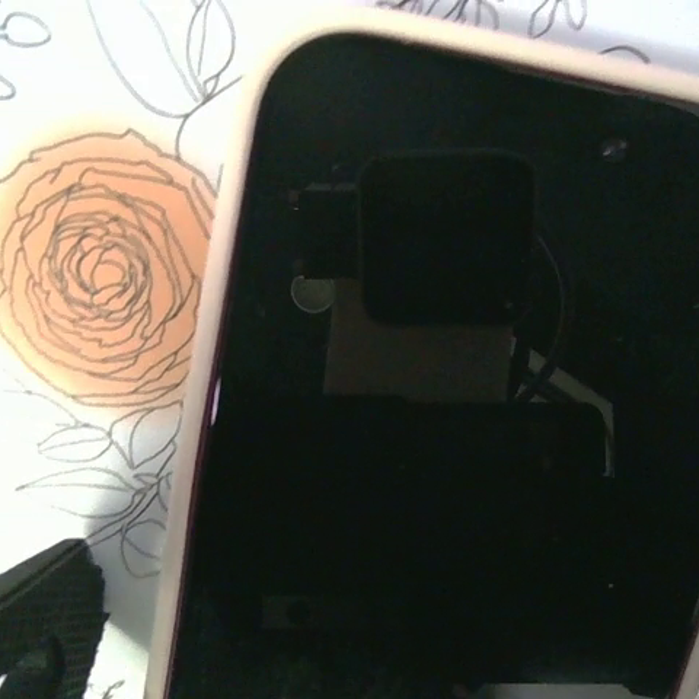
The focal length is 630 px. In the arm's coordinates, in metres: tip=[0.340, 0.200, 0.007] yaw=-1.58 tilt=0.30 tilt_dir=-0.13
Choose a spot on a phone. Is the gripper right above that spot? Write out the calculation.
Phone: pixel (527, 243)
Going straight down, the gripper lands at: (408, 577)
Gap right in the picture ≈ 0.018 m
Gap up in the picture ≈ 0.050 m
Picture right, in the arm's axes = (cos(yaw), sin(yaw)) = (cos(-1.58), sin(-1.58)) = (-0.009, -1.000)
Picture up, in the arm's axes = (-sin(yaw), cos(yaw)) = (1.000, -0.009)
Move = gap right × picture right + gap up × picture up = 0.018 × (-0.009, -1.000) + 0.050 × (1.000, -0.009) = (0.050, -0.018) m
Target = tip + move = (0.340, 0.200) + (0.050, -0.018) = (0.390, 0.182) m
Length of the move = √(0.050² + (-0.018)²) = 0.053 m
Lined up (within 0.02 m)? 0.053 ≥ 0.02, so no
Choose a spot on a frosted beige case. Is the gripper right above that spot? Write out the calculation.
Frosted beige case: pixel (437, 35)
Going straight down, the gripper lands at: (408, 577)
Gap right in the picture ≈ 0.004 m
Gap up in the picture ≈ 0.077 m
Picture right, in the arm's axes = (cos(yaw), sin(yaw)) = (cos(-1.58), sin(-1.58)) = (-0.009, -1.000)
Picture up, in the arm's axes = (-sin(yaw), cos(yaw)) = (1.000, -0.009)
Move = gap right × picture right + gap up × picture up = 0.004 × (-0.009, -1.000) + 0.077 × (1.000, -0.009) = (0.077, -0.005) m
Target = tip + move = (0.340, 0.200) + (0.077, -0.005) = (0.417, 0.195) m
Length of the move = √(0.077² + (-0.005)²) = 0.077 m
Lined up (within 0.02 m)? 0.077 ≥ 0.02, so no
